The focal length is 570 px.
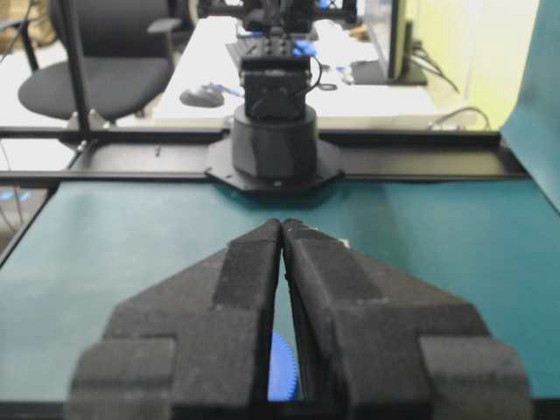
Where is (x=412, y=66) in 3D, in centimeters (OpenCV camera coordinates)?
(32.4, -36.0, 135.3)

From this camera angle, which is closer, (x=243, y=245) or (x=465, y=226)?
(x=243, y=245)

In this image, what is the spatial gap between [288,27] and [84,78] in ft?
1.31

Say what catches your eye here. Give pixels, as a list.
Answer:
- gear (282, 368)

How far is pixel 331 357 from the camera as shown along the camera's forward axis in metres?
0.07

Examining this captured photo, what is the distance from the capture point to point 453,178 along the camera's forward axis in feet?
2.76

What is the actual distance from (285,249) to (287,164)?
660 mm

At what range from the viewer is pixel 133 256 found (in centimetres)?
66.2

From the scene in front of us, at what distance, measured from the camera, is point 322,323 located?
7.2cm

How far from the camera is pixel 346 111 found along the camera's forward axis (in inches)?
43.88

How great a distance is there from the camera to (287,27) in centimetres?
70.1

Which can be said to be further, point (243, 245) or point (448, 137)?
point (448, 137)

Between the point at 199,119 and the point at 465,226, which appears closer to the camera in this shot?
the point at 465,226

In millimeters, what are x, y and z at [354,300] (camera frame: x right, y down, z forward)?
(10, 10, 71)

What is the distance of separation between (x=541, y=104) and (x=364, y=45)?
0.82 m

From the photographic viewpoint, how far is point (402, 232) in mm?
716

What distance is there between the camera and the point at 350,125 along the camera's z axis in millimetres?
1102

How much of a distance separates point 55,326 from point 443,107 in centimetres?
91.3
